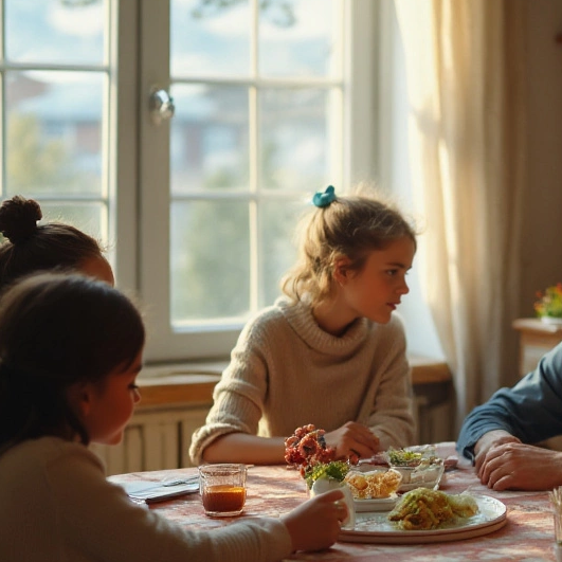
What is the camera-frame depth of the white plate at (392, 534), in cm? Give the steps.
Edges: (339, 534), (506, 512)
Physical span across the line of sight ≈ 25.9 cm
Apparent span = √((506 - 339)² + (534 - 512)²) = 168 px
Focal length ≈ 1390 px
Distance from the camera = focal length · physical span / apparent span = 1390 · 25.9 / 168 = 214.3 cm
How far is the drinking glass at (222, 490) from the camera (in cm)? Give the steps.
Edges: (222, 463), (222, 517)
Physical span across the line of sight ≈ 8.8 cm
Apparent span = 517 - 463 = 54 px
Distance from the camera = focal length · physical span / apparent span = 1390 · 8.8 / 54 = 226.5 cm
